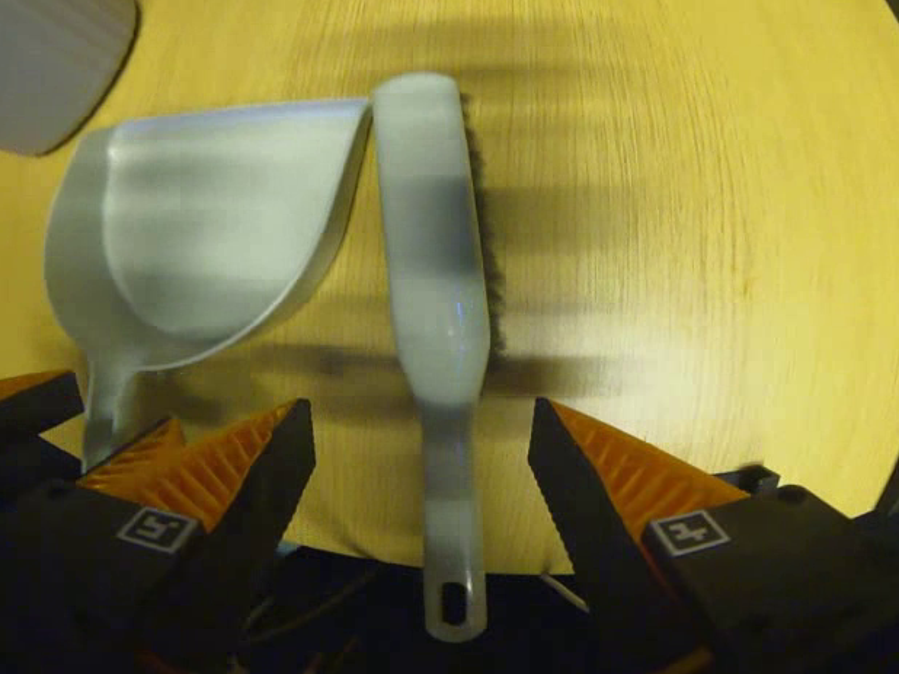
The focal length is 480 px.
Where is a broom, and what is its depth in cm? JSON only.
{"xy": [435, 265], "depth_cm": 16.9}
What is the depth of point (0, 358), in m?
0.269
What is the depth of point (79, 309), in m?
0.217
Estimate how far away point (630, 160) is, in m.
0.186
